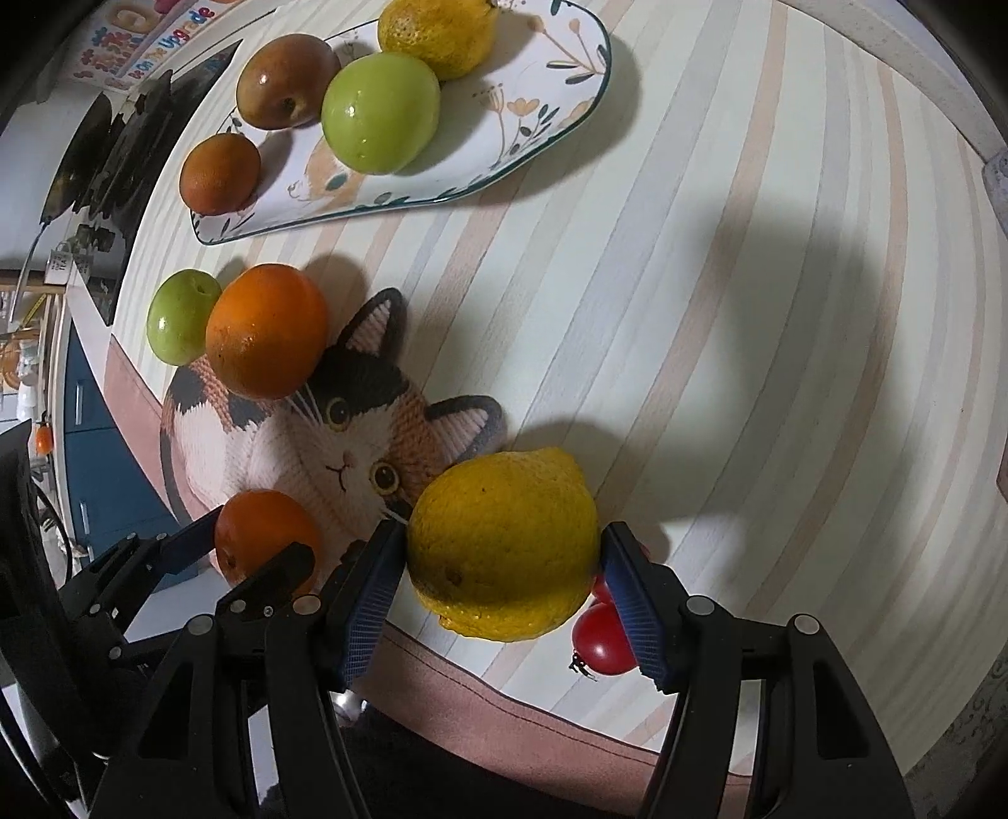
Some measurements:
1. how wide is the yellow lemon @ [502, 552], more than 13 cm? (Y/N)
N
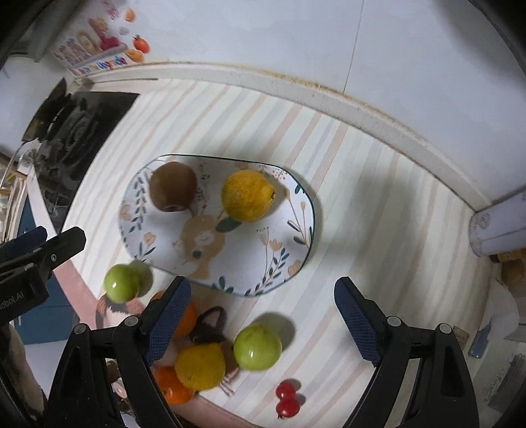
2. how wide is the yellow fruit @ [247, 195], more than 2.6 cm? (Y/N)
Y
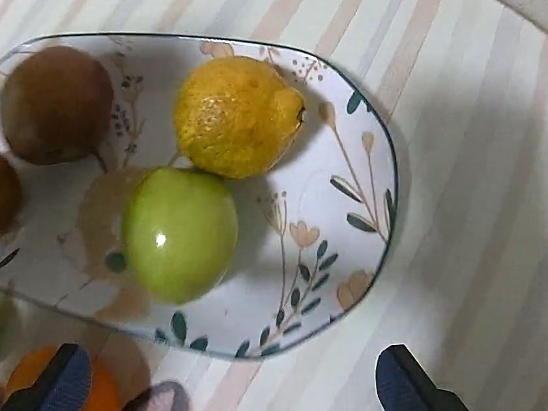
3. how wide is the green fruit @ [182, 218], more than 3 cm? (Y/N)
Y
